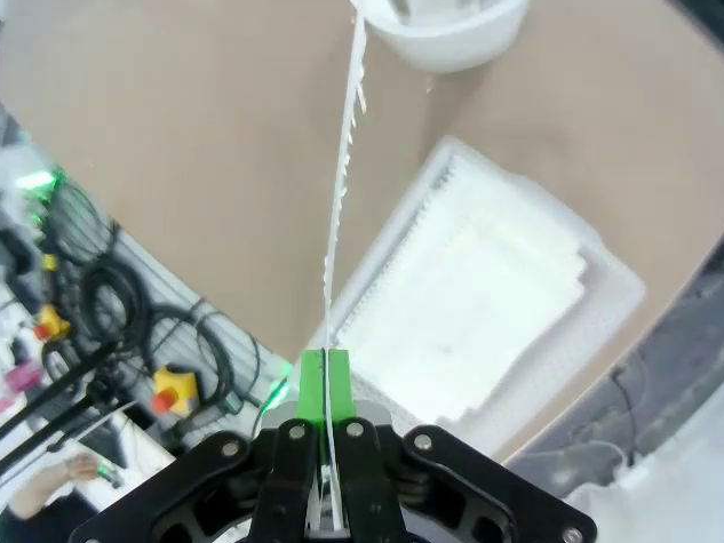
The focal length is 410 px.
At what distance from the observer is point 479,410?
441 millimetres

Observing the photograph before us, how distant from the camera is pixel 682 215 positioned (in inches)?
12.84

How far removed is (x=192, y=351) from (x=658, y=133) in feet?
2.566

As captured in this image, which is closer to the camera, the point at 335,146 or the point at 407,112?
the point at 407,112

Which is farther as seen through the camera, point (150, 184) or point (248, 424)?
point (248, 424)

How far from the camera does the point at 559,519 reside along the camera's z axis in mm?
70

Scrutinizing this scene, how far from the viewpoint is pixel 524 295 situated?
391mm

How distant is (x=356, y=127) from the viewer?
1.301 ft

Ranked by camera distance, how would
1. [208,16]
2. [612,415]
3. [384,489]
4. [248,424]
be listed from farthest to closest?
[612,415]
[248,424]
[208,16]
[384,489]

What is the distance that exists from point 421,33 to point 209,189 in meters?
0.315

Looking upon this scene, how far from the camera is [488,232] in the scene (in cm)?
38.3

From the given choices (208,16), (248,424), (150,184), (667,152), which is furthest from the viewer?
(248,424)

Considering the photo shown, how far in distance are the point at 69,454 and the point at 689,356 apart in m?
2.034

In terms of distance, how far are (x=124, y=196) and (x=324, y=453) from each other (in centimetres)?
53.0

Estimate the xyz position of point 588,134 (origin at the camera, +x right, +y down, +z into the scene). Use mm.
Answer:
(212, -130, 337)

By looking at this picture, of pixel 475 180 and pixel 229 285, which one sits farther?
pixel 229 285

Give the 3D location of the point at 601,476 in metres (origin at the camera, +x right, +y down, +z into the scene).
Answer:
(0.966, 0.819, 1.337)

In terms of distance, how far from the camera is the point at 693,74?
28.4 cm

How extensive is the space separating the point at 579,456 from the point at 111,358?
1585mm

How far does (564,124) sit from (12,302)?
48.36 inches

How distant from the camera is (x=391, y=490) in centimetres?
8.0

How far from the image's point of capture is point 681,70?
28.7cm

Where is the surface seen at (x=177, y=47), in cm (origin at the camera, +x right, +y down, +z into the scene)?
(-22.3, -27.4, 42.0)
